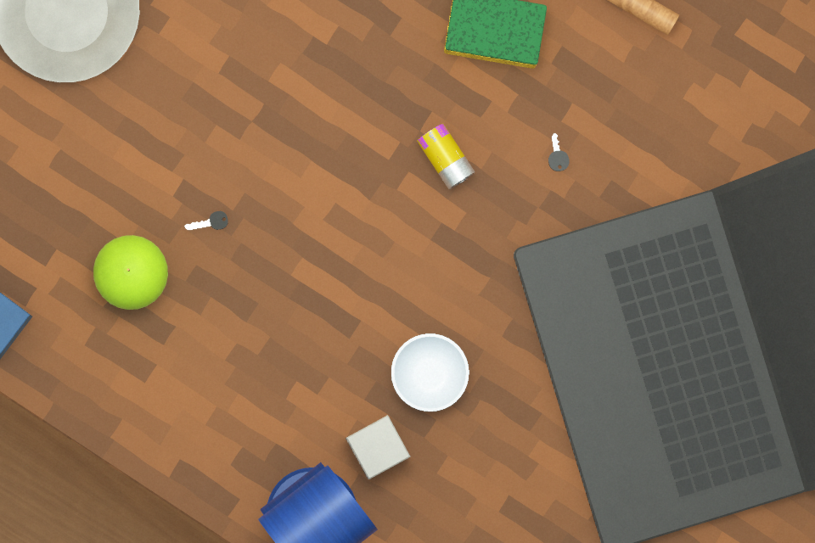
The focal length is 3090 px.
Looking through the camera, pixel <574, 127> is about 11 ft away.
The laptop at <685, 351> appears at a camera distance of 10 ft.
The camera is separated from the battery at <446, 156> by 10 ft.
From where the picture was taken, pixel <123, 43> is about 10 ft away.
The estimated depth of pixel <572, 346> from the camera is 10 ft.
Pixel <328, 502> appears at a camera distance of 9 ft.
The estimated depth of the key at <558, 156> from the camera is 11 ft.
